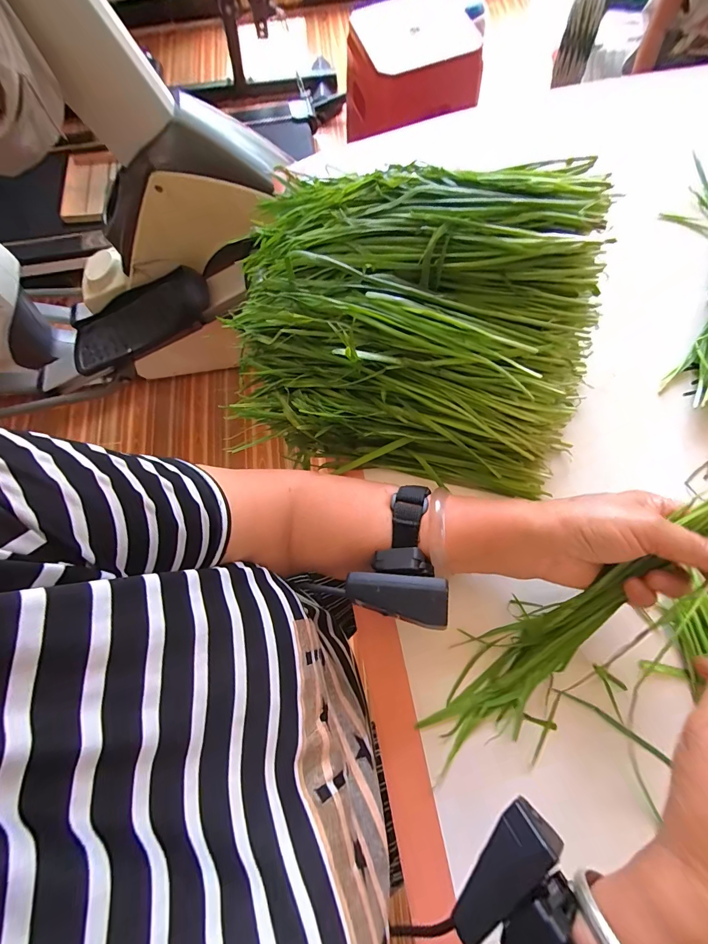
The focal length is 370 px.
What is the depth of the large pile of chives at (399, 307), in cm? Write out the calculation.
Opposite edges: (231, 321), (598, 321)
Physical size ≈ 31.1 cm
Apparent size = 598 − 231 = 367 px
Depth = focal length × physical size / apparent size = 370 × 31.1 / 367 = 31.4 cm
